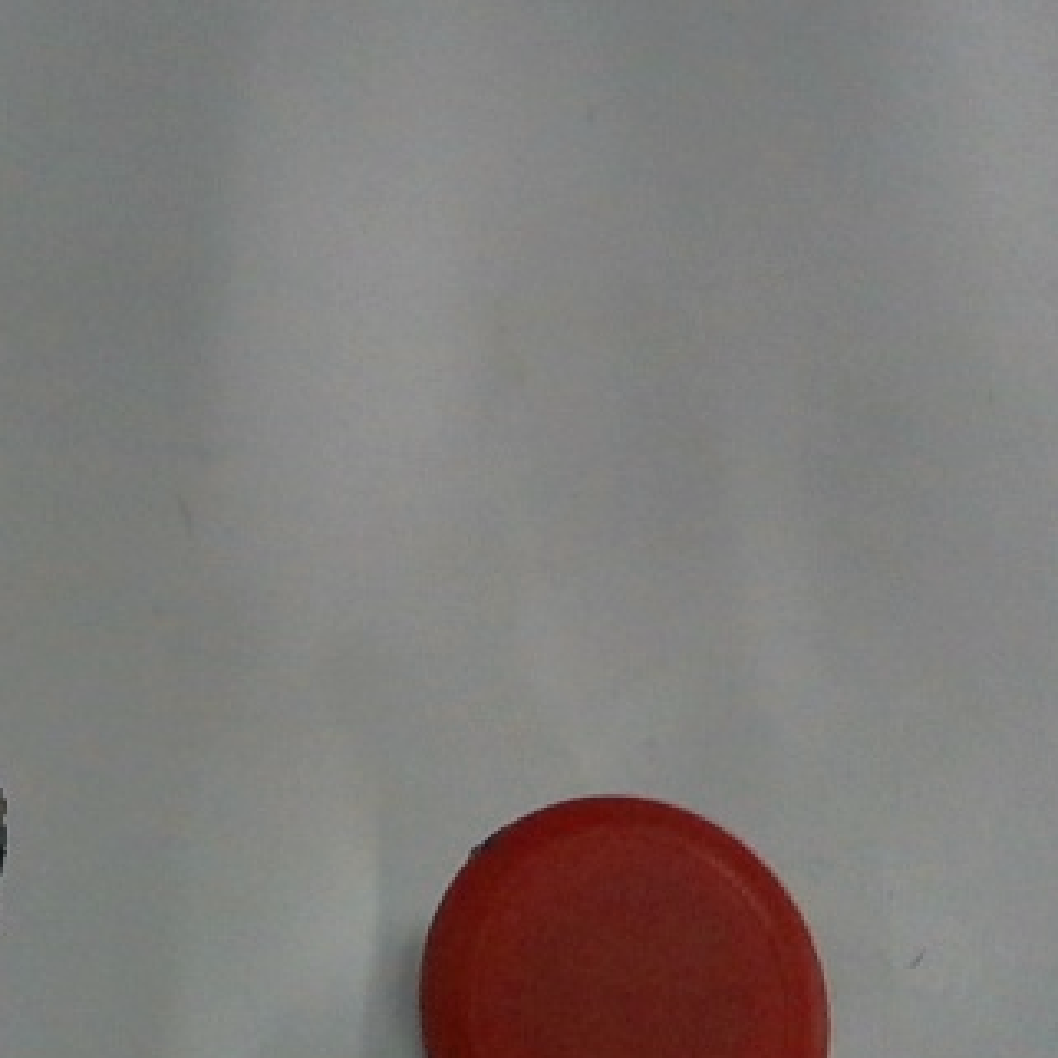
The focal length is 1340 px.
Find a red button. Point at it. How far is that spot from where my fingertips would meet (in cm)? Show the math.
Where the fingertips would meet: pixel (559, 795), depth ≈ 10.0 cm
Red button: pixel (624, 1010), depth ≈ 12.7 cm
Ahead = object depth − fingertip depth = 12.7 − 10.0 = 2.7 cm
Right of the fingertips ≈ 0.9 cm
Down from the fingertips ≈ 2.7 cm
Total distance = √(ahead² + right² + down²) = √(2.7² + 0.9² + 2.7²) = 3.9 cm
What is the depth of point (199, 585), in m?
0.225
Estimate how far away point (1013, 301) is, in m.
0.255
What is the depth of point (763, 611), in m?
0.223
